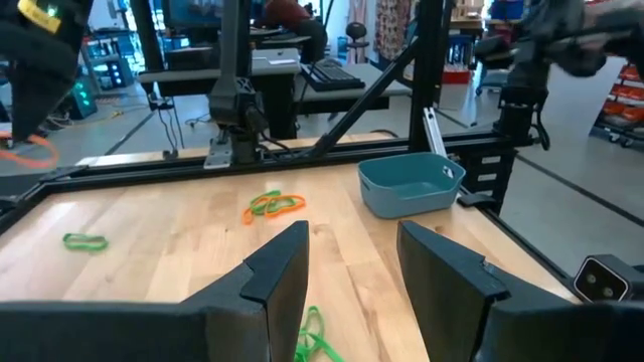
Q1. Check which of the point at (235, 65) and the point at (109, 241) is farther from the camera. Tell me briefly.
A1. The point at (235, 65), by depth.

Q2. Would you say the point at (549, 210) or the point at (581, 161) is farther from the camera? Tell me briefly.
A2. The point at (581, 161), I'd say.

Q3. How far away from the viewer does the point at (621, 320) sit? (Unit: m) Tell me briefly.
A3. 0.035 m or so.

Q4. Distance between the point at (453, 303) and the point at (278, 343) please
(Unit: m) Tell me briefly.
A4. ~0.038 m

